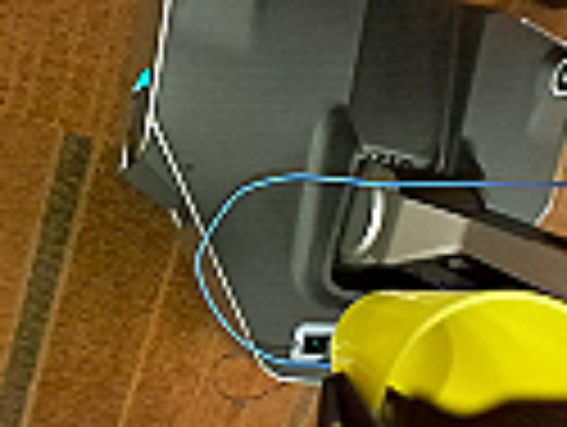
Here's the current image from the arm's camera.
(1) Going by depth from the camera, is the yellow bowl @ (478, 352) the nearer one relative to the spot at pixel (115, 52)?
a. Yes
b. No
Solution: a
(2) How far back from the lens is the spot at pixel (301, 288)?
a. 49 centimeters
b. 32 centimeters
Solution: a
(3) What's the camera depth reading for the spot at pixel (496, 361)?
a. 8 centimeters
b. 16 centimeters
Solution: b
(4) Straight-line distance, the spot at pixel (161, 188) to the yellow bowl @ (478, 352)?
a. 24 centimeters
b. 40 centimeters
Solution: b
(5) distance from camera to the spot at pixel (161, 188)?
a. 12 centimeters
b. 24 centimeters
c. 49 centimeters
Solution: c
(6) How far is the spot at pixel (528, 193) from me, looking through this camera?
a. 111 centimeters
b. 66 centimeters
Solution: b
